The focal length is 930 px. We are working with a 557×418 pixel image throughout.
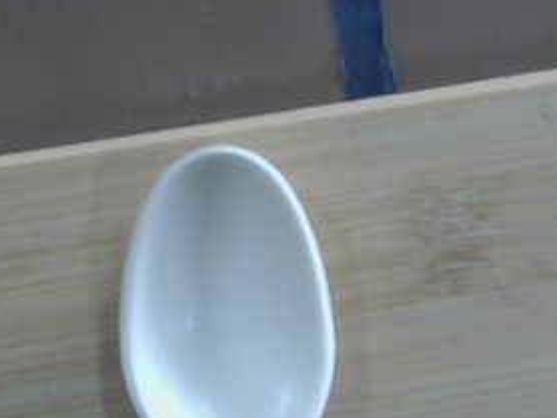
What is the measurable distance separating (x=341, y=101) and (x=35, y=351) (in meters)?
0.07

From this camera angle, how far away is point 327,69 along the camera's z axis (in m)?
0.17

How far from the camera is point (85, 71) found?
165 mm

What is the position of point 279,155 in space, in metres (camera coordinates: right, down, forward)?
(0.000, -0.009, 0.154)

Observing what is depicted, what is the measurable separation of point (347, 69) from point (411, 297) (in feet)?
0.14

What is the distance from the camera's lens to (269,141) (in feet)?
0.51

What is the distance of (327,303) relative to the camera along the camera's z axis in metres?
0.15

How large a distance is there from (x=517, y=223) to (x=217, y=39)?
0.06 metres

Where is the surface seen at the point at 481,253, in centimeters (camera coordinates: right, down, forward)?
(3.4, 0.7, 15.9)

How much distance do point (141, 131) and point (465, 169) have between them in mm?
57

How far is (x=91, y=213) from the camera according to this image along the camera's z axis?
0.494 ft

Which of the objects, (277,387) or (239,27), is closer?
(277,387)

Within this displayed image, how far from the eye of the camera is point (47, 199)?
150mm

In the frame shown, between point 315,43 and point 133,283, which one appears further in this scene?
point 315,43

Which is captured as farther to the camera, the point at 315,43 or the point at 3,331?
the point at 315,43

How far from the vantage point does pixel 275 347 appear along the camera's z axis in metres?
0.15

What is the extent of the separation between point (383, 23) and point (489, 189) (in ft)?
0.12

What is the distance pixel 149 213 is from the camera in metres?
0.15

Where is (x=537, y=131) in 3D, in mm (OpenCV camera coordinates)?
(43, -13, 160)

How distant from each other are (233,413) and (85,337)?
2.7 cm

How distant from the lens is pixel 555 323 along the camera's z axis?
16.2 centimetres
